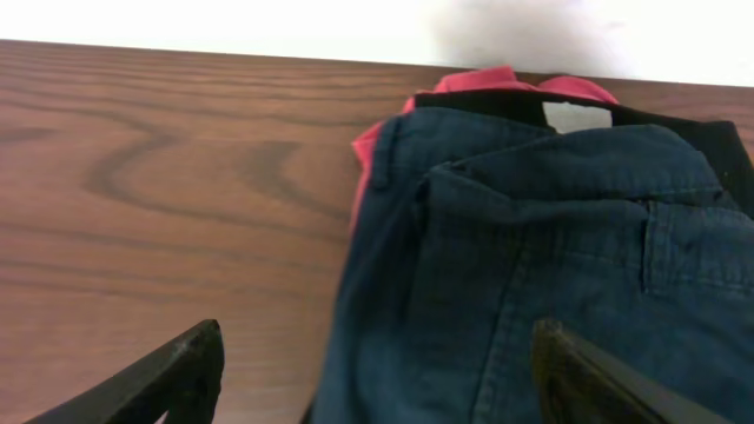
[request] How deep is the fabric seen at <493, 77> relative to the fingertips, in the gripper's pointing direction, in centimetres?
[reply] About 17.6 cm.
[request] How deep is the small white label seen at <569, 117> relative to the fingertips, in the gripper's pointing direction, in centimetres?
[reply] About 16.2 cm.
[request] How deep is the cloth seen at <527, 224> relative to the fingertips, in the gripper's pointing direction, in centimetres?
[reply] About 8.1 cm.
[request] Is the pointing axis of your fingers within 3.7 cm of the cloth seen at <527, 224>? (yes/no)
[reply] no
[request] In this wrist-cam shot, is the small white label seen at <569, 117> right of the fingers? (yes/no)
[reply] yes
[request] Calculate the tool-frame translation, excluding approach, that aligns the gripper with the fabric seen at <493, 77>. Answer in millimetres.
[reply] You'd move 72 mm right and 48 mm up.
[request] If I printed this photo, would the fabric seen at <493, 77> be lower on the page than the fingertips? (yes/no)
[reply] No.
